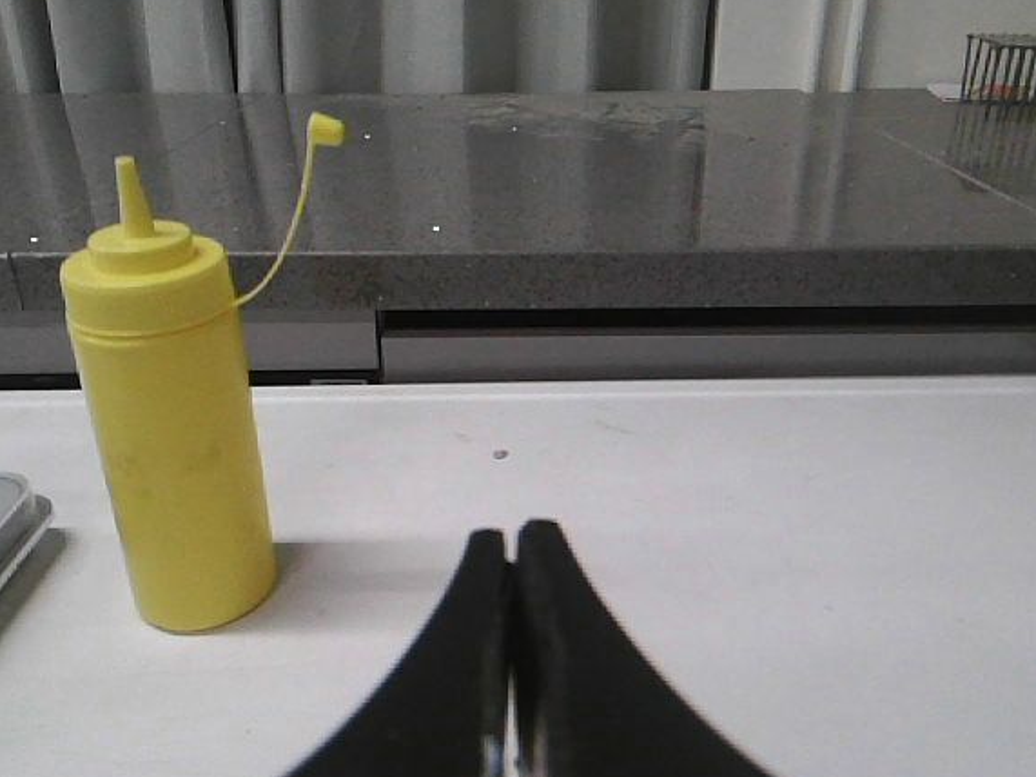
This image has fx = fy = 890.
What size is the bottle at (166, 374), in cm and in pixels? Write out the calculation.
Physical size ≈ 20.2 cm
Edges: (119, 159), (222, 623)
Size in pixels = √((222 - 119)² + (623 - 159)²) = 475 px
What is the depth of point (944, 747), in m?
0.337
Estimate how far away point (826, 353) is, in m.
0.613
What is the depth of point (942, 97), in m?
1.031
